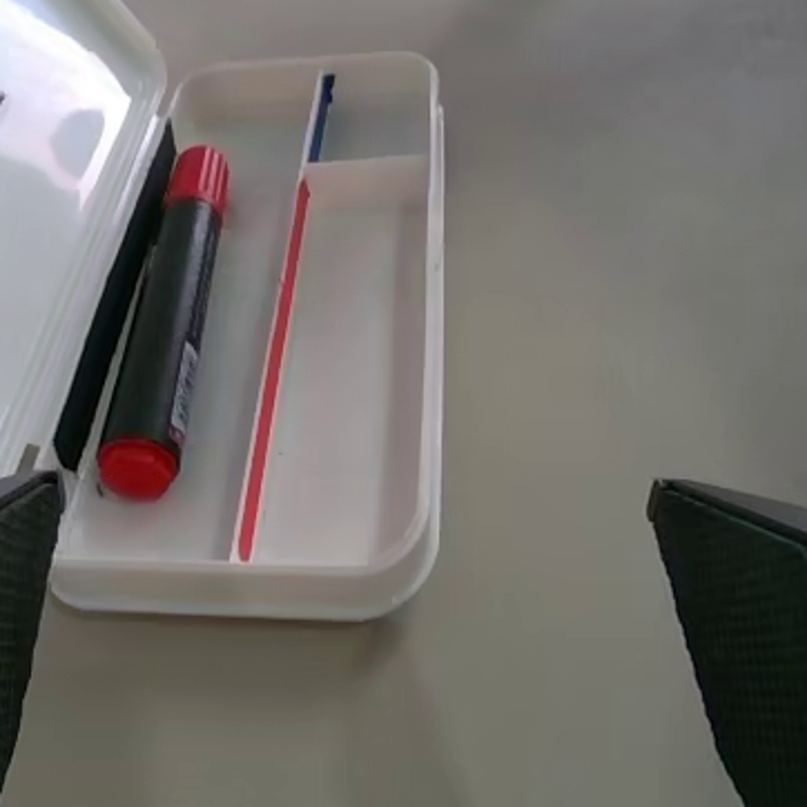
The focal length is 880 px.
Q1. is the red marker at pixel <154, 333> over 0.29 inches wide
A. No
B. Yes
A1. B

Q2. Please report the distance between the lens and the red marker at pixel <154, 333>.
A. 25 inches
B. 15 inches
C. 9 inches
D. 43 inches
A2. C

